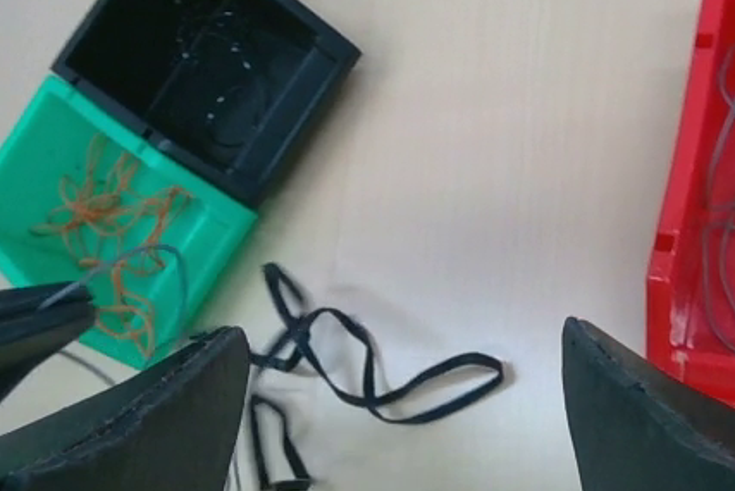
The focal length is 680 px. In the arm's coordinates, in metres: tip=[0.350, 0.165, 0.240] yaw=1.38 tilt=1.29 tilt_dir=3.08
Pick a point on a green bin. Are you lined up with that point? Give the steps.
Green bin: pixel (2, 221)
Spot straight below the gripper: (598, 439)
Offset right in the image ≈ -0.377 m
Offset up in the image ≈ 0.160 m
Image right, in the arm's axes = (cos(yaw), sin(yaw)) = (cos(1.38), sin(1.38)) = (0.190, 0.982)
Image up, in the arm's axes = (-sin(yaw), cos(yaw)) = (-0.982, 0.190)
Move = offset right · image right + offset up · image up = -0.377 · (0.190, 0.982) + 0.160 · (-0.982, 0.190) = (-0.229, -0.340) m
Goal = tip + move = (0.350, 0.165) + (-0.229, -0.340) = (0.121, -0.175) m
Length of the move = √((-0.229)² + (-0.340)²) = 0.410 m
Lined up (within 0.02 m)? 0.410 ≥ 0.02, so no
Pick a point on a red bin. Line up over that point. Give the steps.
Red bin: pixel (682, 281)
Spot straight below the gripper: (598, 439)
Offset right in the image ≈ 0.052 m
Offset up in the image ≈ 0.057 m
Image right, in the arm's axes = (cos(yaw), sin(yaw)) = (cos(1.38), sin(1.38)) = (0.190, 0.982)
Image up, in the arm's axes = (-sin(yaw), cos(yaw)) = (-0.982, 0.190)
Move = offset right · image right + offset up · image up = 0.052 · (0.190, 0.982) + 0.057 · (-0.982, 0.190) = (-0.046, 0.062) m
Goal = tip + move = (0.350, 0.165) + (-0.046, 0.062) = (0.304, 0.227) m
Length of the move = √((-0.046)² + 0.062²) = 0.077 m
Lined up before moving (within 0.02 m)? 0.077 ≥ 0.02, so no
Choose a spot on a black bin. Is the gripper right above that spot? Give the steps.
Black bin: pixel (305, 92)
Spot straight below the gripper: (598, 439)
Offset right in the image ≈ -0.146 m
Offset up in the image ≈ 0.211 m
Image right, in the arm's axes = (cos(yaw), sin(yaw)) = (cos(1.38), sin(1.38)) = (0.190, 0.982)
Image up, in the arm's axes = (-sin(yaw), cos(yaw)) = (-0.982, 0.190)
Move = offset right · image right + offset up · image up = -0.146 · (0.190, 0.982) + 0.211 · (-0.982, 0.190) = (-0.235, -0.103) m
Goal = tip + move = (0.350, 0.165) + (-0.235, -0.103) = (0.115, 0.062) m
Length of the move = √((-0.235)² + (-0.103)²) = 0.257 m
Lined up (within 0.02 m)? 0.257 ≥ 0.02, so no
